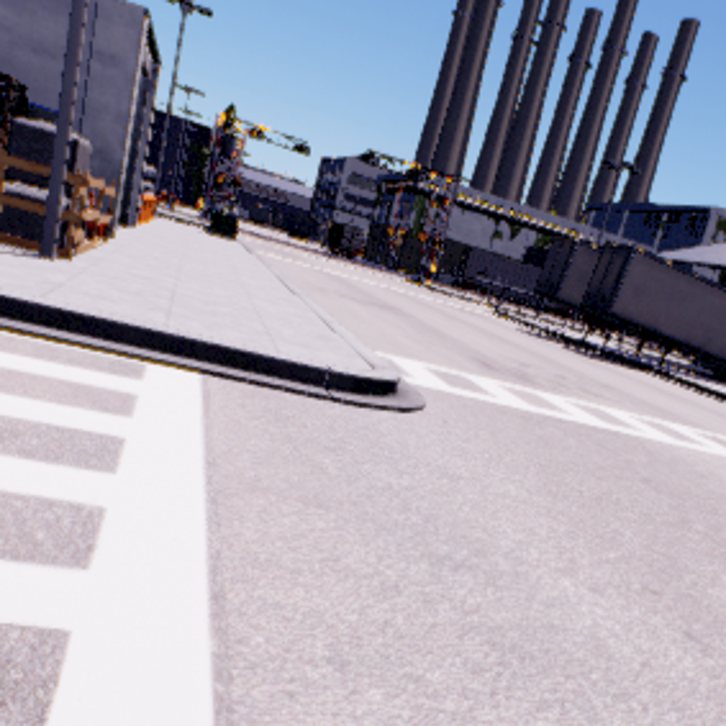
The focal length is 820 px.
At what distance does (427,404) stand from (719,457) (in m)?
5.55

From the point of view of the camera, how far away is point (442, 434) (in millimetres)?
8800

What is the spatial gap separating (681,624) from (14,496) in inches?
151

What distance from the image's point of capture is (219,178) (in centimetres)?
6797

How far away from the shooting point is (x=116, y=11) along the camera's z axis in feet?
65.9

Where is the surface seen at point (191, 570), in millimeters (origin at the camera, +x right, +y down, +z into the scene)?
(-809, 1007, 3879)

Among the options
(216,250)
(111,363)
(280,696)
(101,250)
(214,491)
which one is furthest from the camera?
(216,250)

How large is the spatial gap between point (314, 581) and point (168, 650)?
3.63 feet

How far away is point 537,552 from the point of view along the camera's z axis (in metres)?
5.44

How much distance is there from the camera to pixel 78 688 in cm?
272

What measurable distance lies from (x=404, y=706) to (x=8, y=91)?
58.5ft

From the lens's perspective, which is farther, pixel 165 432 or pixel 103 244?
pixel 103 244

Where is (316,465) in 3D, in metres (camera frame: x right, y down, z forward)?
(-0.34, 0.82, 6.31)

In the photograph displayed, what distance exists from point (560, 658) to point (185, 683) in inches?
74.4

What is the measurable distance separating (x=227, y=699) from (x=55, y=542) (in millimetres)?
1418

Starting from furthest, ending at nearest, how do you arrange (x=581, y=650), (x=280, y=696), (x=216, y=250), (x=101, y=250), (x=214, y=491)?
(x=216, y=250) → (x=101, y=250) → (x=214, y=491) → (x=581, y=650) → (x=280, y=696)

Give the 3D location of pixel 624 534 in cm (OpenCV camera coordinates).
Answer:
(218, 144, 650)

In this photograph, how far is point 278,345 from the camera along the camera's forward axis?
10393mm

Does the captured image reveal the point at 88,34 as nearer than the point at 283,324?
No

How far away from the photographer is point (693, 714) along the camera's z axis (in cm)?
351

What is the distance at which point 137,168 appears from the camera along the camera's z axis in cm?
2828

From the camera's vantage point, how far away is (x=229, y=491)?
5200 mm

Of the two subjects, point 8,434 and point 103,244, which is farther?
point 103,244
